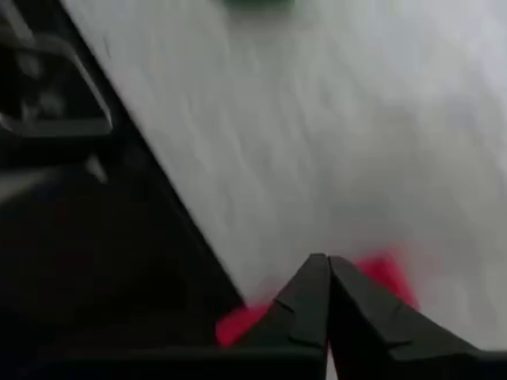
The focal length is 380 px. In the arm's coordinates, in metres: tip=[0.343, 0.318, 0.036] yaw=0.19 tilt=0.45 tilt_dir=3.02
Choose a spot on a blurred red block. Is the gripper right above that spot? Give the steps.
Blurred red block: pixel (394, 276)
Going straight down, the gripper lands at: (361, 240)
Offset right in the image ≈ 0.012 m
Offset up in the image ≈ -0.011 m
Image right, in the arm's axes = (cos(yaw), sin(yaw)) = (cos(0.19), sin(0.19)) = (0.982, 0.189)
Image up, in the arm's axes = (-sin(yaw), cos(yaw)) = (-0.189, 0.982)
Move = offset right × image right + offset up × image up = 0.012 × (0.982, 0.189) + (-0.011) × (-0.189, 0.982) = (0.014, -0.009) m
New position = tip + move = (0.343, 0.318) + (0.014, -0.009) = (0.357, 0.309) m
Distance to move = √(0.014² + (-0.009)²) = 0.017 m
Lined up (within 0.02 m)? 0.017 < 0.02, so yes
